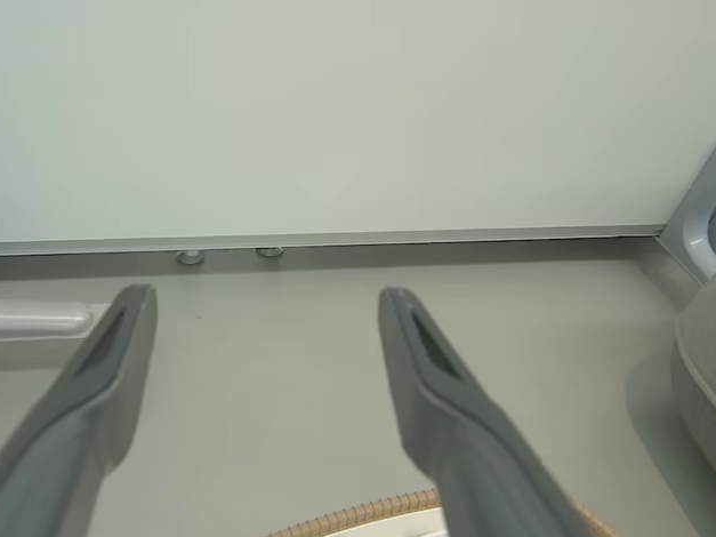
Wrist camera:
How far does point column 464, row 321 lie from the point of view of this shot, in cm?
=> About 74.3 cm.
I'd like the distance from the camera to point column 637, row 491. [cm]
=> About 60.8 cm.
Let me know the depth of point column 514, row 30. [cm]
=> About 58.5 cm.
How far off is point column 362, row 376 from point column 585, row 373, in cm?
=> About 26.8 cm.
Point column 514, row 30 and point column 225, row 163: distance, in cm?
=> About 31.7 cm.
Compare point column 225, row 163 with point column 585, row 373: which one is closer to the camera?
=> Point column 225, row 163.
point column 525, row 288 vs point column 362, row 376, which is further away
=> Point column 525, row 288.
How long would a straight line from point column 637, row 491 to point column 525, row 288 be, in cm?
=> About 28.8 cm.
